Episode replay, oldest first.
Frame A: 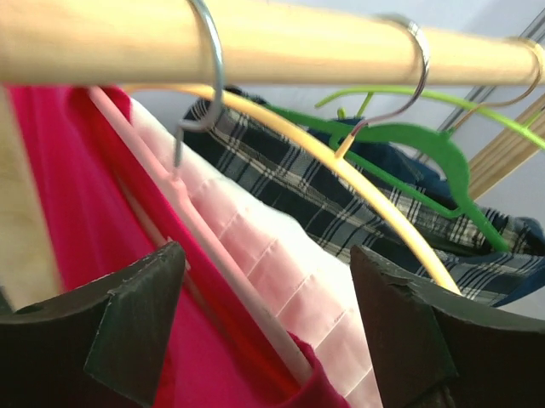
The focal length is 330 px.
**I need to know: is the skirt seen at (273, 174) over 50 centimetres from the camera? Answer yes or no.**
no

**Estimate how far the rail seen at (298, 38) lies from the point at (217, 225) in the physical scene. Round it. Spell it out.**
twenty centimetres

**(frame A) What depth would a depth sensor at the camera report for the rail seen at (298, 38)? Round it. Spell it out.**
twelve centimetres

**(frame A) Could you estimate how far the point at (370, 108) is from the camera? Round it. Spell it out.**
sixty-four centimetres

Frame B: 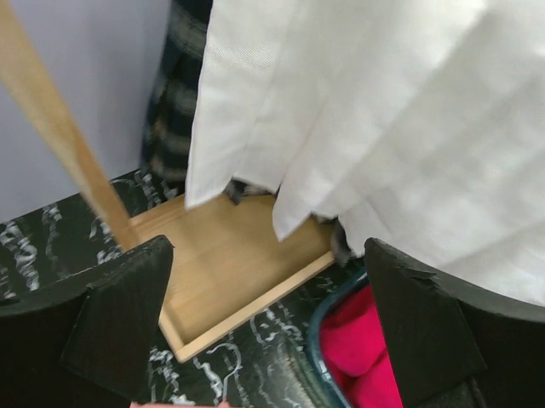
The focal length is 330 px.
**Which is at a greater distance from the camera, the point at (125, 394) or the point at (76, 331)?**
the point at (125, 394)

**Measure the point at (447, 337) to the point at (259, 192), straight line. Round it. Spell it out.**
fifty-three centimetres

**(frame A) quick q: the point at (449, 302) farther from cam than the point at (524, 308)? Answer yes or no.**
no

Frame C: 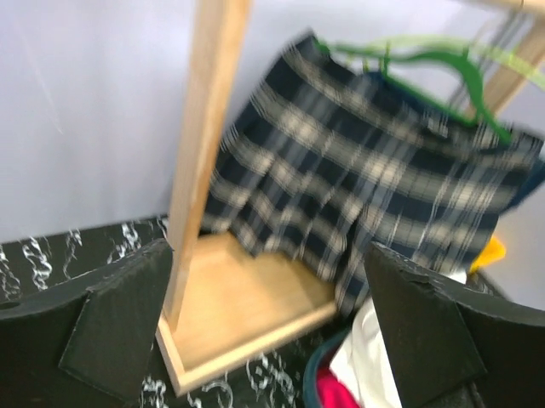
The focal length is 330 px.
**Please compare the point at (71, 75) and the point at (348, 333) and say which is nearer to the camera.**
the point at (71, 75)

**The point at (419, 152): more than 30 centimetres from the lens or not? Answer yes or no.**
yes

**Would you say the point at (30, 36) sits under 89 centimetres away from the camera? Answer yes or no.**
yes

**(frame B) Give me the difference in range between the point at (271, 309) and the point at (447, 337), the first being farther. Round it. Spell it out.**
forty-eight centimetres

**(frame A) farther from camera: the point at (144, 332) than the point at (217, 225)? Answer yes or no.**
no

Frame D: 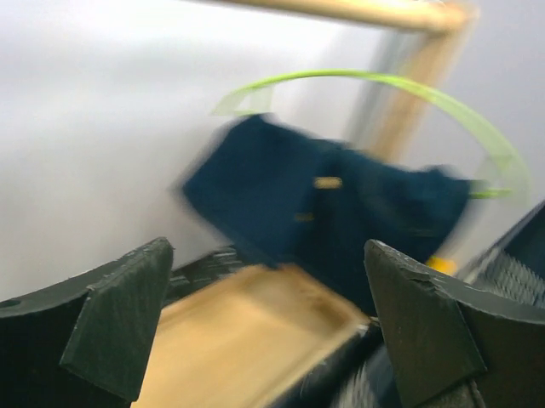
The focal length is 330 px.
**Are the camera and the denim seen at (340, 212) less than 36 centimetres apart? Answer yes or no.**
no

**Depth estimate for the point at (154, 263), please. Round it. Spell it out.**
thirteen centimetres

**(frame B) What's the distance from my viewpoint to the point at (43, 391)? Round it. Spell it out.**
seven centimetres

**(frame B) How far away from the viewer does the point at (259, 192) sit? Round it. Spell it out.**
sixty centimetres

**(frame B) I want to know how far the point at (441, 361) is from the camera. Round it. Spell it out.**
eight centimetres

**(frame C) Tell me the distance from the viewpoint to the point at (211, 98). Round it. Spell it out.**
twenty-five centimetres

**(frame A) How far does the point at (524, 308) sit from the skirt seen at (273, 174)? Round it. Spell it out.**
seventy-eight centimetres

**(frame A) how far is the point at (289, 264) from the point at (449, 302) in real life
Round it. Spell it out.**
twenty centimetres

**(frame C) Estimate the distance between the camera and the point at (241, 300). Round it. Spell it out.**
sixty-three centimetres

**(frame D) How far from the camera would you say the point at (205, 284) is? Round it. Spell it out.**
seventy-one centimetres

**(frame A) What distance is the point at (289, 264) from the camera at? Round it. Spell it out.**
twenty-eight centimetres

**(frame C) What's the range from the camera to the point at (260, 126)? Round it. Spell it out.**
fifty-one centimetres

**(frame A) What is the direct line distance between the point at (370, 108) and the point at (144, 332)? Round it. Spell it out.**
sixty-two centimetres

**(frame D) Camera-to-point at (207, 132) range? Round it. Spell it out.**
fifty-six centimetres

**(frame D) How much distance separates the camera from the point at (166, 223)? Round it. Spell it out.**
sixty-three centimetres

